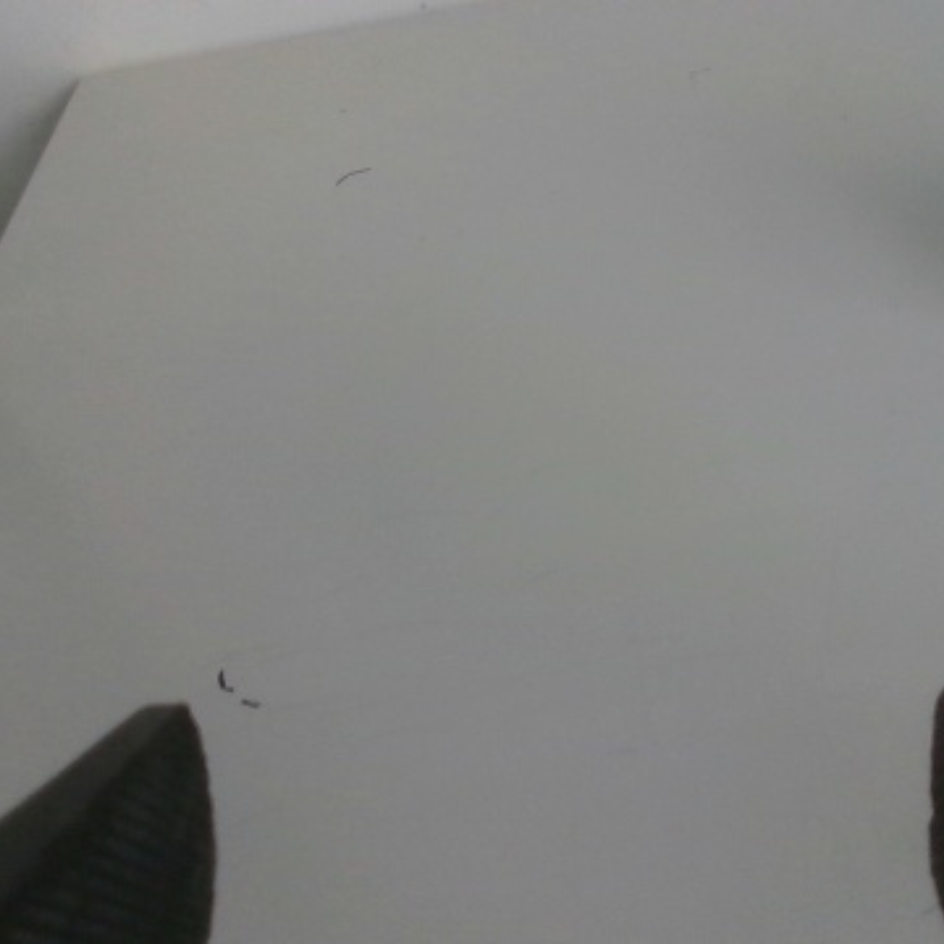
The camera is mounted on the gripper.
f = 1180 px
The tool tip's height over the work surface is 4 inches.
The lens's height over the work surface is 8 inches.
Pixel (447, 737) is 0 inches above the work surface.
